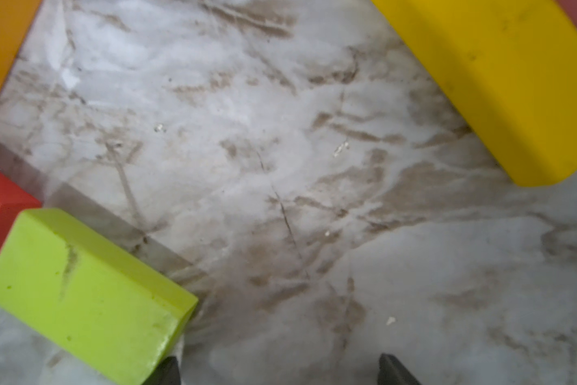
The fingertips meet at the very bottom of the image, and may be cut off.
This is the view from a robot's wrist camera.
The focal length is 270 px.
Must the end effector translate rightward to align with the green block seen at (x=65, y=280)? (yes/no)
Answer: No
To aim the TCP right at the green block, is that up or down in the image?
Answer: Head up to aim at the green block.
